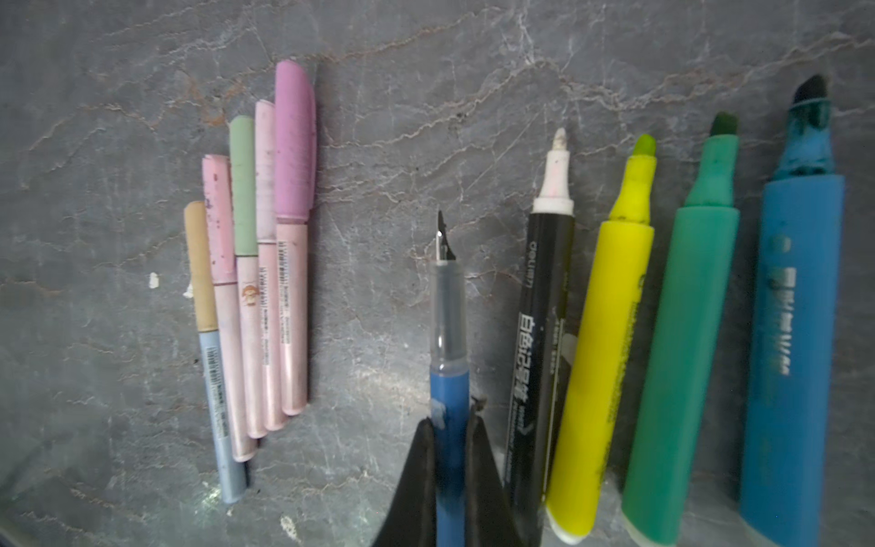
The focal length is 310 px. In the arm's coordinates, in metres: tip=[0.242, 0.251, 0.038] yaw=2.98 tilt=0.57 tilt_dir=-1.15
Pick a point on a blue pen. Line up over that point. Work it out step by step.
Blue pen: at (800, 224)
Where the gripper would land: (468, 400)
Offset right in the picture ≈ 0.092 m
Offset up in the picture ≈ 0.059 m
Picture right, in the arm's axes = (cos(yaw), sin(yaw)) = (cos(2.98), sin(2.98)) = (-0.987, 0.161)
Picture up, in the arm's axes = (-sin(yaw), cos(yaw)) = (-0.161, -0.987)
Move = offset right × picture right + offset up × picture up = 0.092 × (-0.987, 0.161) + 0.059 × (-0.161, -0.987) = (-0.100, -0.043) m
Goal = tip + move = (0.242, 0.251) + (-0.100, -0.043) = (0.142, 0.208) m
Length of the move = √((-0.100)² + (-0.043)²) = 0.109 m
Already lined up (within 0.02 m)? 0.109 ≥ 0.02, so no
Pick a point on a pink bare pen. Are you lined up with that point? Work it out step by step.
Pink bare pen: at (296, 97)
Where the gripper would land: (468, 400)
Offset right in the picture ≈ -0.065 m
Offset up in the picture ≈ 0.112 m
Picture right, in the arm's axes = (cos(yaw), sin(yaw)) = (cos(2.98), sin(2.98)) = (-0.987, 0.161)
Picture up, in the arm's axes = (-sin(yaw), cos(yaw)) = (-0.161, -0.987)
Move = offset right × picture right + offset up × picture up = -0.065 × (-0.987, 0.161) + 0.112 × (-0.161, -0.987) = (0.046, -0.121) m
Goal = tip + move = (0.242, 0.251) + (0.046, -0.121) = (0.288, 0.130) m
Length of the move = √(0.046² + (-0.121)²) = 0.129 m
Lined up (within 0.02 m)? 0.129 ≥ 0.02, so no
